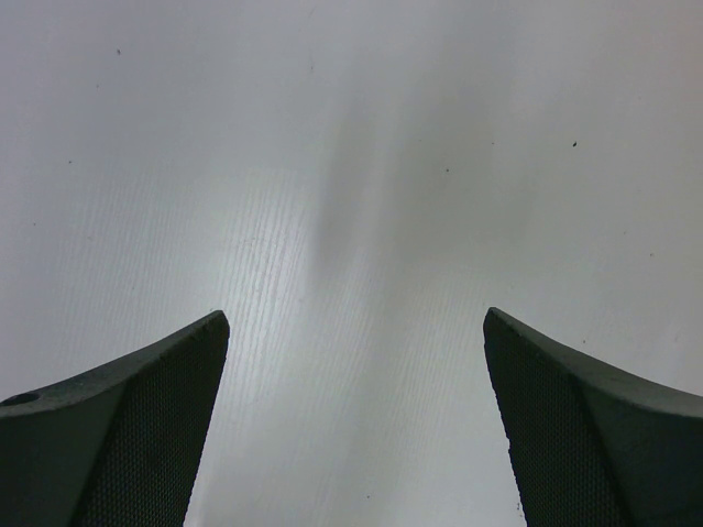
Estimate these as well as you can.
Q: How far is it from pixel (x=567, y=450) over to pixel (x=658, y=222) (metres)? Return JSON.
A: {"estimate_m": 0.324}
Q: Straight-line distance, pixel (x=500, y=195) to pixel (x=204, y=15) (metres)? Return JSON.
A: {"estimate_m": 0.253}
Q: Does pixel (x=658, y=222) fall at a range of less than 0.7 m from the camera? Return JSON.
A: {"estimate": true}
Q: How far is it from pixel (x=79, y=436) over to pixel (x=661, y=97) (metres)? Return JSON.
A: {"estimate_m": 0.408}
Q: In this photo, does pixel (x=204, y=15) lie less than 0.2 m from the point the shot was taken from? Return JSON.
A: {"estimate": false}
